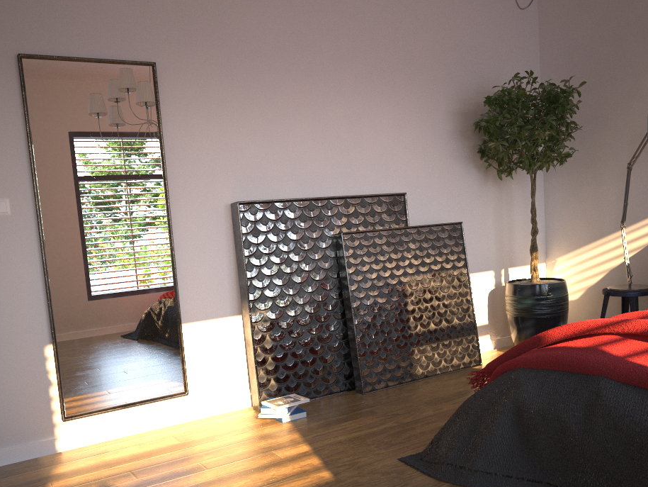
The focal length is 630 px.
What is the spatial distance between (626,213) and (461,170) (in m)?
1.16

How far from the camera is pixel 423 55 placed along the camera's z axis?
4.48 meters

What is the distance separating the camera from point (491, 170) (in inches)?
190

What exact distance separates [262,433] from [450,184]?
233 centimetres

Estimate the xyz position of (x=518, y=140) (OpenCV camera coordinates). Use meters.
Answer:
(1.29, -0.68, 4.23)

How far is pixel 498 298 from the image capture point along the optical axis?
4885mm

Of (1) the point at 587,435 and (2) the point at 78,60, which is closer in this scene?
(1) the point at 587,435

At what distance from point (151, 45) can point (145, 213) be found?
907 mm

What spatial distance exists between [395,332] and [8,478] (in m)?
2.34

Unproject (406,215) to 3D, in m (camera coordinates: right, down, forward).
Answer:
(0.56, -0.19, 4.28)

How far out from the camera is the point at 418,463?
2.69 metres

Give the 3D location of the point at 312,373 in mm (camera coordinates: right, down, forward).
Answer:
(-70, 803, 3842)

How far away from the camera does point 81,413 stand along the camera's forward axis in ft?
10.7

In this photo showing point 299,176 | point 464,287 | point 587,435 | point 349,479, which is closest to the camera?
point 587,435

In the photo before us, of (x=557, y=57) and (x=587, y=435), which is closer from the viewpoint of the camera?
(x=587, y=435)

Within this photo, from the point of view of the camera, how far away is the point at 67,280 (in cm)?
323

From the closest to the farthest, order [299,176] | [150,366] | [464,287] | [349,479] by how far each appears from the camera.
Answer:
[349,479]
[150,366]
[299,176]
[464,287]

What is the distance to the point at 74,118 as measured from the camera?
3.27 meters

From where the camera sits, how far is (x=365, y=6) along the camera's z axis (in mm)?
4230

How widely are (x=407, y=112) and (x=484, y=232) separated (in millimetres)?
1113

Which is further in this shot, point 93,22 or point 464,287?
point 464,287

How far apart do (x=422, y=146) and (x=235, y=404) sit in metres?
2.19

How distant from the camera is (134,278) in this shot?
3409 millimetres
